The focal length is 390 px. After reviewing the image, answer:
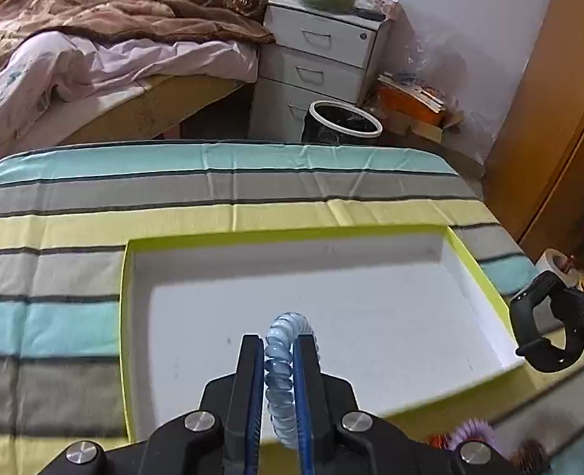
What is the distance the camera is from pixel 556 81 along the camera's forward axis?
0.936 metres

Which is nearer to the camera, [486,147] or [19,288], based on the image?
[19,288]

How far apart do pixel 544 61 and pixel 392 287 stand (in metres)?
1.352

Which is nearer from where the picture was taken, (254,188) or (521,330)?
(521,330)

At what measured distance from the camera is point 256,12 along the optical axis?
1.169 meters

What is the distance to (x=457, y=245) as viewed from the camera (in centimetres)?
33.0

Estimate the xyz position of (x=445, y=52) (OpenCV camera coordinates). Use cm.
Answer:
(67.0, -80.6, 144.0)

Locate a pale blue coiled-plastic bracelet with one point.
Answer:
(281, 372)

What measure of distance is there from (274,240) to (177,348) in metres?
0.111

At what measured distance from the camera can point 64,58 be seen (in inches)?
23.94

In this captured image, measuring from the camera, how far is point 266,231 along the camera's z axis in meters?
0.290

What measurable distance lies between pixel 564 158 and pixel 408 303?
83.4 cm

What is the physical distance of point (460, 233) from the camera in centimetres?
39.6

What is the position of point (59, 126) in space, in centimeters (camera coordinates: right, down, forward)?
(-47.1, -23.0, 65.7)

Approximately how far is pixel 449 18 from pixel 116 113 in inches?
54.13

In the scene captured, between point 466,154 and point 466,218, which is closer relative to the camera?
point 466,218

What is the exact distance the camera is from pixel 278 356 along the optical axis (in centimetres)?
11.5

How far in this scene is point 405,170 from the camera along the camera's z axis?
0.472m
